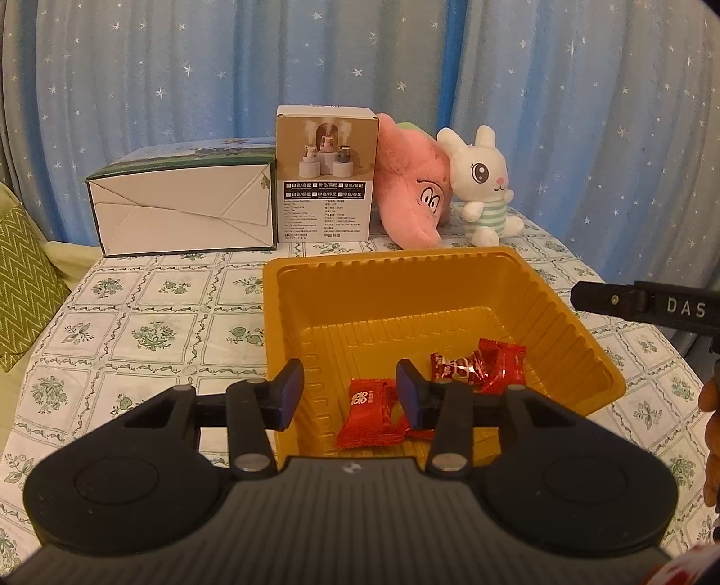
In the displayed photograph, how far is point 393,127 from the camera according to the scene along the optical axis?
43.2 cm

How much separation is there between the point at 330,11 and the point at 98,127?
2.290 feet

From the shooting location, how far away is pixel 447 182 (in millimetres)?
479

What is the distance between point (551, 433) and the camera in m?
0.062

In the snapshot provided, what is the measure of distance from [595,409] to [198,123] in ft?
2.799

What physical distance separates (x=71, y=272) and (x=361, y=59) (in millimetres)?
1004

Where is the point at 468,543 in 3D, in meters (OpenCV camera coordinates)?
(0.018, 0.041, 0.038)

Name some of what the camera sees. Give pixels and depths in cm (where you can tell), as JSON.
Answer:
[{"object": "red packet", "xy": [502, 365], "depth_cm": 26.6}, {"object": "green cushion", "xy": [22, 288]}, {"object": "small shiny candy", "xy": [455, 367], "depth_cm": 27.6}, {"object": "white bunny plush", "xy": [484, 189], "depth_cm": 44.9}, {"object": "yellow plastic tray", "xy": [405, 269], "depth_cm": 32.4}, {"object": "flat red pack", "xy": [367, 420], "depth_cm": 22.4}]

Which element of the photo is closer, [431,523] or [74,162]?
[431,523]

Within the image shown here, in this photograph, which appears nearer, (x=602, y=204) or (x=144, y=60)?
(x=144, y=60)

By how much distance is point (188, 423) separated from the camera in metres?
0.073

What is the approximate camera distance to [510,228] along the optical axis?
500mm

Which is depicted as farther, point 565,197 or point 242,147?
point 565,197

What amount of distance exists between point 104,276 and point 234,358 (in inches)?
10.11

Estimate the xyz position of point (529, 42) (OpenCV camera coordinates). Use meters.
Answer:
(0.362, -0.491, 0.474)

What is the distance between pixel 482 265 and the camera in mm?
344

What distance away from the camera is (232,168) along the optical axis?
38.3 centimetres

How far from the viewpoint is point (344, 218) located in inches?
18.50
